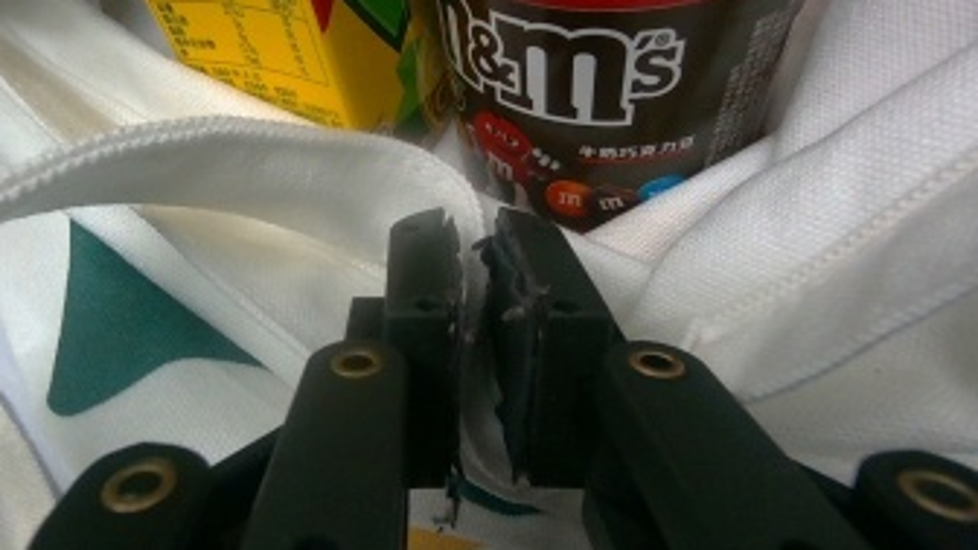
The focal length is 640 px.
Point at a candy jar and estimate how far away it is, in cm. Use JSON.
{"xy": [621, 33], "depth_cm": 9.3}
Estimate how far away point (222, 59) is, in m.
0.123
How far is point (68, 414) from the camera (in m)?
0.128
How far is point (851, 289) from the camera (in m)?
0.089
